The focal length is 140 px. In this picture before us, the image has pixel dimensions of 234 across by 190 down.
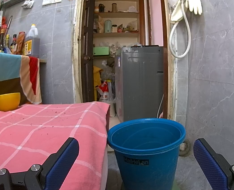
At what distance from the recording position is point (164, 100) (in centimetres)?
112.0

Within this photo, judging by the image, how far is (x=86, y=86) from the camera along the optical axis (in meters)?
1.759

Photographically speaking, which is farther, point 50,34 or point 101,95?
point 101,95

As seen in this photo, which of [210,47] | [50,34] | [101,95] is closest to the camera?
[210,47]

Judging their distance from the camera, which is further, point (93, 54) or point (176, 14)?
point (93, 54)

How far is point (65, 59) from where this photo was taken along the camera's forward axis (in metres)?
0.908

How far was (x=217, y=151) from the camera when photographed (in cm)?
59.7

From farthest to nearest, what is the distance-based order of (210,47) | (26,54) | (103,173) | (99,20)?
1. (99,20)
2. (26,54)
3. (210,47)
4. (103,173)

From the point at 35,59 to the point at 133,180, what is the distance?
808 mm

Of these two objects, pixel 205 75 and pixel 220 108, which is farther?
pixel 205 75

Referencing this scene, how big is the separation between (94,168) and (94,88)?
1699 millimetres

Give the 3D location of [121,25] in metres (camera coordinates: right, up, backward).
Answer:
(0.051, 1.159, -2.113)

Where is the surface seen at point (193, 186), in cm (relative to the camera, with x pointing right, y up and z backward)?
(41.7, -52.5, -56.8)

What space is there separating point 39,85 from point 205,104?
1.066 m

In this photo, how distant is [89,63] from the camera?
172.0 cm

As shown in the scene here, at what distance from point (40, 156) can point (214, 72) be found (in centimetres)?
86.4

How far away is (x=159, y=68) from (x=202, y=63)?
60.7 cm

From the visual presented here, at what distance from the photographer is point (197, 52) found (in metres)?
0.800

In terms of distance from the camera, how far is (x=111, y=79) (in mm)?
1978

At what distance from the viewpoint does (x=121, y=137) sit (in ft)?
1.718

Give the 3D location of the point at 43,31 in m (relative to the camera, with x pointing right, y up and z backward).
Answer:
(-0.567, 0.475, -0.855)

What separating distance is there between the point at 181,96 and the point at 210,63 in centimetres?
38.2

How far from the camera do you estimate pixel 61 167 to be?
0.259 feet
